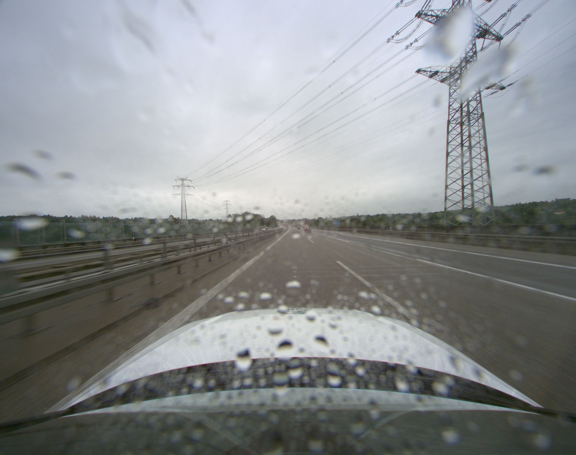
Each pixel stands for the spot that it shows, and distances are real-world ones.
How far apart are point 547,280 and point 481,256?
5.02 m

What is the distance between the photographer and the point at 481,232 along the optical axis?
17733mm

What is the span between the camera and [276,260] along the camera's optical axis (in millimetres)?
9927

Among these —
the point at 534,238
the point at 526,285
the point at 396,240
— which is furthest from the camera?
the point at 396,240

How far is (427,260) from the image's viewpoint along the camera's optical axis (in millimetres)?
9495

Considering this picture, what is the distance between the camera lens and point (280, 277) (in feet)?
21.9

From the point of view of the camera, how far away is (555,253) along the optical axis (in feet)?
36.2

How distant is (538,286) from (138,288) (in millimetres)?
9673

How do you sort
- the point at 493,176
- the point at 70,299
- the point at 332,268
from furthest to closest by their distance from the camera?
the point at 493,176, the point at 332,268, the point at 70,299

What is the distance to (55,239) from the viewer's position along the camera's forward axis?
23053mm

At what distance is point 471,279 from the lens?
6.03 metres

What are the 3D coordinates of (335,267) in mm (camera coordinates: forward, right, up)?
(8132, 1654, -1545)

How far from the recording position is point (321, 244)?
1920cm

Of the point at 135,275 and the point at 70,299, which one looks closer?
the point at 70,299

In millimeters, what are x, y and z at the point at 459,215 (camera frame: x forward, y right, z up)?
(51972, 40288, 2464)

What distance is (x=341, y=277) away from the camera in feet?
21.2

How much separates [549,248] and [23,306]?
19.9m

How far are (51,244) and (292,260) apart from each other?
28041 millimetres

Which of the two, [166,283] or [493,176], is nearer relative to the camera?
[166,283]

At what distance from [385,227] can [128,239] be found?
41.0 metres

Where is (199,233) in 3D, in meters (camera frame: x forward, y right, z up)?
(57.57, -24.77, -1.99)

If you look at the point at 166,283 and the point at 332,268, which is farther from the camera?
the point at 332,268

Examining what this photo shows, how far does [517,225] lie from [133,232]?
147ft
